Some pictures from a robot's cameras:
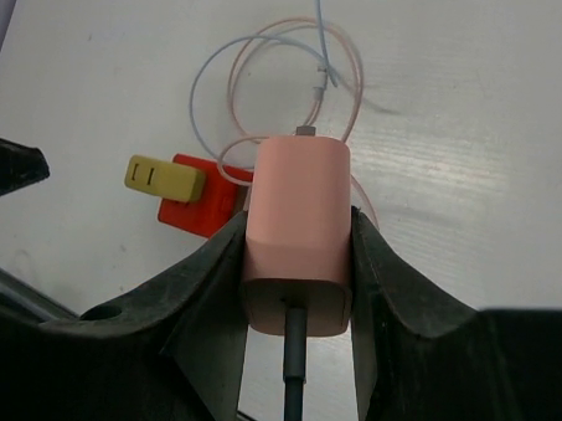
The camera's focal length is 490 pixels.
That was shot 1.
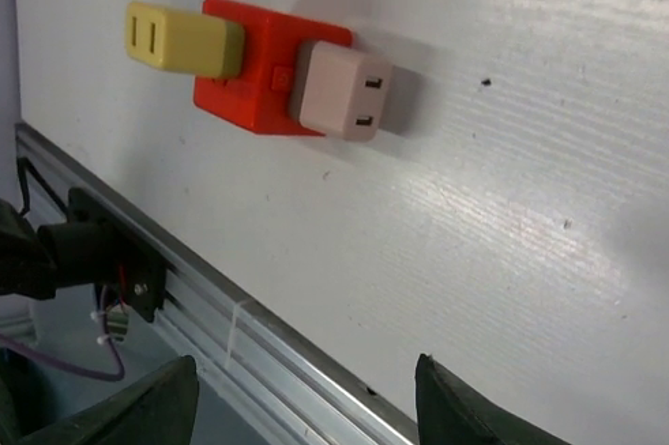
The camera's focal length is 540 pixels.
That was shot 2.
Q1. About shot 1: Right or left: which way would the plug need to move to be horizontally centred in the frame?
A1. Right.

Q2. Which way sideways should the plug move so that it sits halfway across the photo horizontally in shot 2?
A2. Right.

